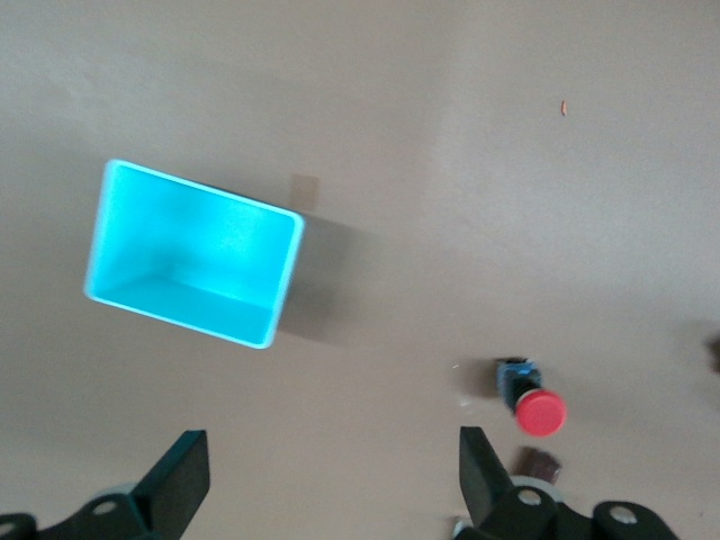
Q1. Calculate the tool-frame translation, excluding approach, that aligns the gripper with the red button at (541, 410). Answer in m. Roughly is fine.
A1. You'd move 0.15 meters to the right and 0.06 meters down.

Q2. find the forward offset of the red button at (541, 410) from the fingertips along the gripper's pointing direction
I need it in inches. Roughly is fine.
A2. It's 6 inches.

